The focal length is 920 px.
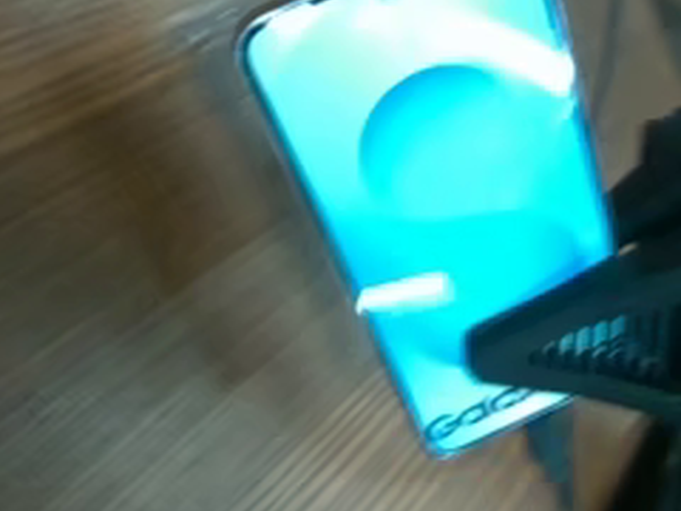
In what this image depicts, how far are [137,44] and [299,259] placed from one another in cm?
8.8

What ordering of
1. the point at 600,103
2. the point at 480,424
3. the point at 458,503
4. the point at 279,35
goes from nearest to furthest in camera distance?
the point at 279,35, the point at 480,424, the point at 458,503, the point at 600,103

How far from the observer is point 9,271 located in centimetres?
20.1

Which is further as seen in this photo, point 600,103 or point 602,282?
point 600,103

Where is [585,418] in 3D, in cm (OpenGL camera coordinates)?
(13.4, -8.8, -50.1)

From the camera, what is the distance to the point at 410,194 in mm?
218

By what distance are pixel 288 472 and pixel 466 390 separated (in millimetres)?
68

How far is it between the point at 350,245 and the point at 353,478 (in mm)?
122

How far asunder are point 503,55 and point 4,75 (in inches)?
4.24

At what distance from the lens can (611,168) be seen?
49.5cm

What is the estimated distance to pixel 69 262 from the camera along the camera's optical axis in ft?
0.702

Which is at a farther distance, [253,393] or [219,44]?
[253,393]

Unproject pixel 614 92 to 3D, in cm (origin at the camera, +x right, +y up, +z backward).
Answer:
(14.9, 8.9, -48.7)

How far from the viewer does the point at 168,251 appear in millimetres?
238

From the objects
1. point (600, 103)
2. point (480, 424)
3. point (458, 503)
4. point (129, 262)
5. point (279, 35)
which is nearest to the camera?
point (279, 35)

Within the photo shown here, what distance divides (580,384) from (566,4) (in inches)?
9.27

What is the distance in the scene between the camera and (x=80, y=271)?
0.217 m

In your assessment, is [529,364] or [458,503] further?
[458,503]

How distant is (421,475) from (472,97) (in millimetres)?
193

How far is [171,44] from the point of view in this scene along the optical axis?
0.753ft

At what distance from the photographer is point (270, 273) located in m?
0.271

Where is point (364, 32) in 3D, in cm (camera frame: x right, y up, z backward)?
(0.5, 4.9, -19.8)

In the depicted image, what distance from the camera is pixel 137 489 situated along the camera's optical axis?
0.240 metres
